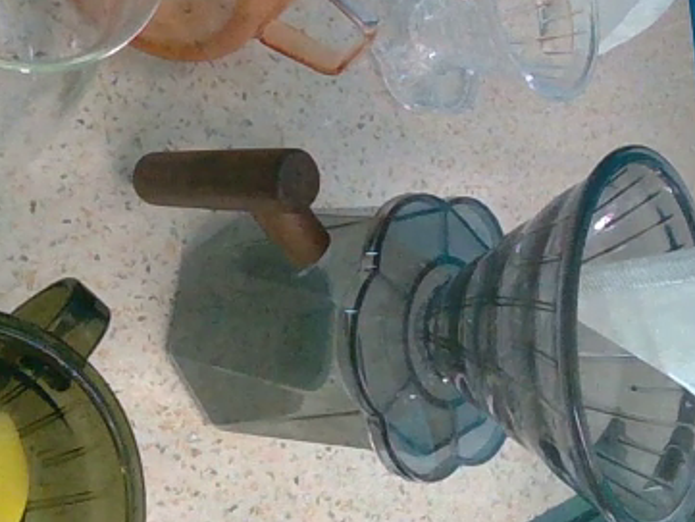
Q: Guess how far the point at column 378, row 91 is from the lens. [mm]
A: 384 mm
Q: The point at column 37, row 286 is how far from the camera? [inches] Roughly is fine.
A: 10 in
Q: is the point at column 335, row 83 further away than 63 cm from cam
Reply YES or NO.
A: NO
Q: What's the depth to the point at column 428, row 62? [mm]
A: 396 mm
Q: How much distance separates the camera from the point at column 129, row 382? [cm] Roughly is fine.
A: 28 cm
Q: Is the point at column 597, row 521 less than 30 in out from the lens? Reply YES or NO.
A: YES
